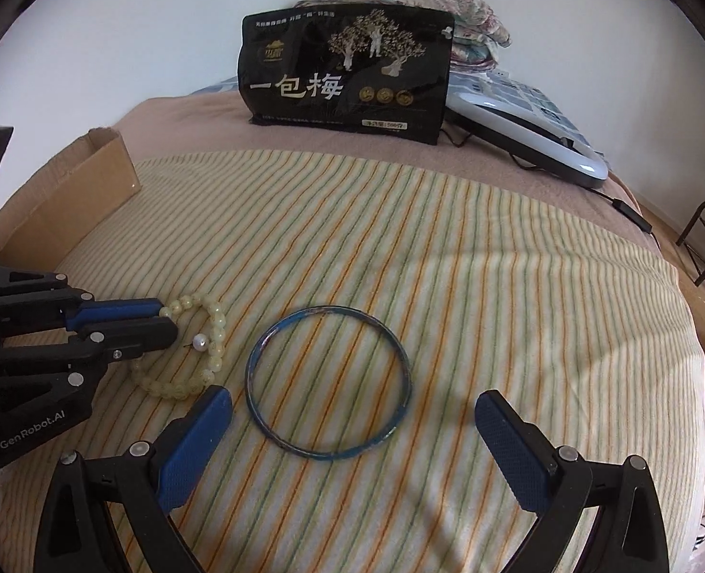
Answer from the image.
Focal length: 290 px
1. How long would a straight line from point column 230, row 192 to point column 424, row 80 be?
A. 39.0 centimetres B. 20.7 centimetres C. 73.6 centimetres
B
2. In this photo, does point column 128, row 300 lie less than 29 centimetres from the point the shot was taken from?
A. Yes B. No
A
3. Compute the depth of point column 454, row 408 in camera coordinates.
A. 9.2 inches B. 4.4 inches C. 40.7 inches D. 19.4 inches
B
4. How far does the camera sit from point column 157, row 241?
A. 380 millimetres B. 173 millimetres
B
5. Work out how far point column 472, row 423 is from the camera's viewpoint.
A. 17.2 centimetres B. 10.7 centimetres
B
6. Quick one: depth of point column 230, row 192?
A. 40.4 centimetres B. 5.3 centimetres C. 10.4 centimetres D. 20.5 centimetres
D
